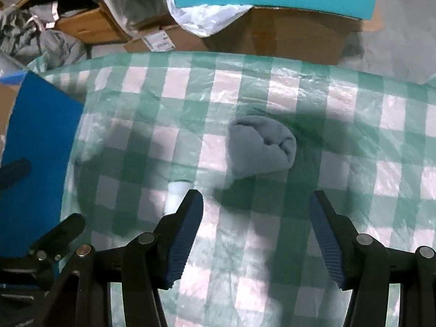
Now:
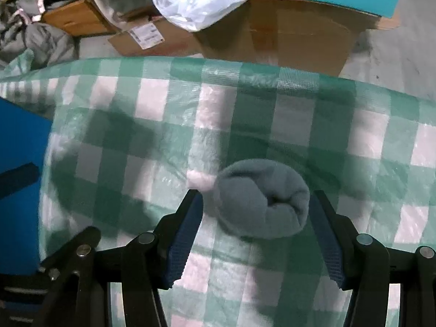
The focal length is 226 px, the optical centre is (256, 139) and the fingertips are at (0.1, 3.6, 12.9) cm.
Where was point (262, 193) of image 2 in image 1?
[261, 138]
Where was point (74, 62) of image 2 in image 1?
[105, 57]
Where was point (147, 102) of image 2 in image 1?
[171, 86]
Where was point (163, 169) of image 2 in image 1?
[184, 135]
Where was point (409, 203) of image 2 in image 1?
[382, 159]
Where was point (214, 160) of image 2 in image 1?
[225, 124]
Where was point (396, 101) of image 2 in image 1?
[362, 78]
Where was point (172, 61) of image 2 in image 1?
[193, 54]
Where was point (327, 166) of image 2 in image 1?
[311, 127]
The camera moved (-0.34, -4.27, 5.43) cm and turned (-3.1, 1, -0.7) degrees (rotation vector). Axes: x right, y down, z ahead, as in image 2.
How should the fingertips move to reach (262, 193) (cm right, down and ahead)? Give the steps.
Same point in image 1: (261, 138)
Lens distortion: small
With the camera's turn undone = (261, 138) rotated by (3.1, -1, 0.7) degrees = (257, 126)
Shift in y = 126 − 193 = -67 px
Pixels from centre = 126 − 139 = -13 px
Depth = (focal length × move down − pixels from centre × move ahead) ÷ shift = (226 × (-4.27) − (-13) × 5.43) ÷ (-67) = (-965.02 − (-70.59)) ÷ (-67) = -894.43 ÷ (-67) = 13.3 cm
Right of the camera = (x − centre x) × depth ÷ focal length = (262 − 256) × 13.3 ÷ 226 = 0.4 cm
Down from the camera = (y − centre y) × depth ÷ focal length = (193 − 139) × 13.3 ÷ 226 = 3.2 cm
From the fingertips = (right, down, depth) − fingertips = (0.4, 3.2, 13.3) − (0.1, 3.6, 12.9) = (0.3, -0.4, 0.4) cm
If I closed now, would that point be between the fingertips? yes
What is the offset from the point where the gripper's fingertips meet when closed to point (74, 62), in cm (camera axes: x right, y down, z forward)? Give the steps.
Same point in image 1: (105, 57)
Lens distortion: too large to triangulate
Depth ≈ 18.7 cm
Right of the camera ≈ -21.2 cm
Down from the camera ≈ -9.0 cm
From the fingertips = (right, down, depth) − fingertips = (-21.2, -9.0, 18.7) − (0.1, 3.6, 12.9) = (-21.3, -12.6, 5.8) cm
If I closed now, would that point be between the fingertips? no
